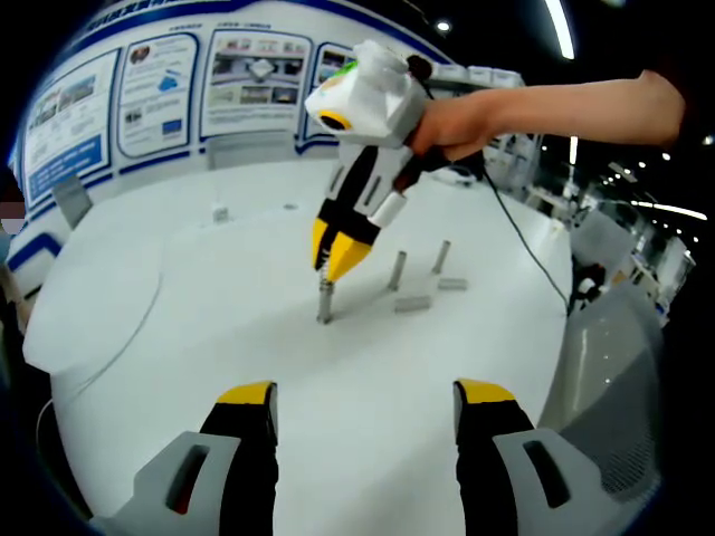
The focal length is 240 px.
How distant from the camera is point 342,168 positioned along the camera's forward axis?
0.205 metres

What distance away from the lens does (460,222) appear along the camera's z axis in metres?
0.644

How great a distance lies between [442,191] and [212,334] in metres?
1.000

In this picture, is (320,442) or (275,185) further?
(275,185)

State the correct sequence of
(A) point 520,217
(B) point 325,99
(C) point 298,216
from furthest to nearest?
(A) point 520,217 → (C) point 298,216 → (B) point 325,99

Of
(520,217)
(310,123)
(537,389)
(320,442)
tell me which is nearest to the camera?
(320,442)

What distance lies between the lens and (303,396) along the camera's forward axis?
18.7 centimetres

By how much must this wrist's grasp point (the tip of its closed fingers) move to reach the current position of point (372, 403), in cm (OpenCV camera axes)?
(0.6, 6.0, 7.7)

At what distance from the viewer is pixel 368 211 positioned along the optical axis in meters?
0.181

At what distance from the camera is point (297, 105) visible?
1775 millimetres

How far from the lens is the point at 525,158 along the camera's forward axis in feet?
8.102

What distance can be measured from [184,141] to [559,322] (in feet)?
7.817

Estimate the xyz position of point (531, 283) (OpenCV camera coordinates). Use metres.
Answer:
(0.374, 0.021, 0.428)

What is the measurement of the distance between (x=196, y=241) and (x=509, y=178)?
11.427ft

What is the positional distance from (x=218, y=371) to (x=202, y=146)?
2.095 metres

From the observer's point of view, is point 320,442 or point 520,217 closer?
point 320,442

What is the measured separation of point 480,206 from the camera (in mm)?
900

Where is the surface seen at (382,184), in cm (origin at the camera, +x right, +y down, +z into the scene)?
(1.6, -6.9, 17.5)

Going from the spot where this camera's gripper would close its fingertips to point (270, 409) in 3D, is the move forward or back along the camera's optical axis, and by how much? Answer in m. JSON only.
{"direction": "back", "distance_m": 0.041}

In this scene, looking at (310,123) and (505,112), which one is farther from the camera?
(310,123)

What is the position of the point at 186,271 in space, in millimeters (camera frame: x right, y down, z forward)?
(-262, -2, 284)

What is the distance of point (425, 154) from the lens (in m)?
0.175

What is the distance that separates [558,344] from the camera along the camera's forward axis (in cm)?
27.9

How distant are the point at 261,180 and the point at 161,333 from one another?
63.4 cm

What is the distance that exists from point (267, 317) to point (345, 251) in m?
0.132

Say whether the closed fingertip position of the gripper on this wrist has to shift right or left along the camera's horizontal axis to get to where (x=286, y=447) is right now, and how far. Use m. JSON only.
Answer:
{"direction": "left", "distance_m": 0.063}

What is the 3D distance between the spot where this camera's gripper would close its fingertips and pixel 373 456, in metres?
0.097
